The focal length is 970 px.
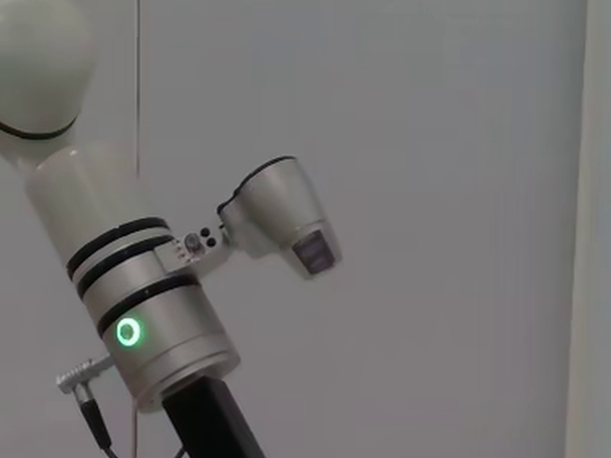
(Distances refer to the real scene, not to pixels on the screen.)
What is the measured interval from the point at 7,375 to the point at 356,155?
33.9cm

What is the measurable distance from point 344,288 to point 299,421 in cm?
12.2

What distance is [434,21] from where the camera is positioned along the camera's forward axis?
831 mm

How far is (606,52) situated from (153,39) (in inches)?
15.18

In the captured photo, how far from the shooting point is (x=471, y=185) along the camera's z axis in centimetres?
85.4

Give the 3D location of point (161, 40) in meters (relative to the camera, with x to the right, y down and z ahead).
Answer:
(-0.114, -0.149, 0.776)

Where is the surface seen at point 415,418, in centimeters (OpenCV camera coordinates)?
(9.7, 16.8, 85.8)

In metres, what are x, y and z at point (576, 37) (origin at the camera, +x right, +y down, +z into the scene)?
(0.232, -0.164, 0.863)

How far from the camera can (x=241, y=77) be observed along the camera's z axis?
79.5 cm

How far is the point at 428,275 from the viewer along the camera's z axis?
0.852 m

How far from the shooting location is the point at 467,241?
85.8cm

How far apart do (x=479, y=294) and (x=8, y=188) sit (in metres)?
0.411

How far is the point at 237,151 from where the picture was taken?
0.801 meters

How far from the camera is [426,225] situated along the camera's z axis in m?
0.847

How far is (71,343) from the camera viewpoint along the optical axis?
782 millimetres

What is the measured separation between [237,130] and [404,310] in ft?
0.702

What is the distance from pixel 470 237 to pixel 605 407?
19.3cm

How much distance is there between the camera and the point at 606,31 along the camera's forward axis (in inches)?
33.70
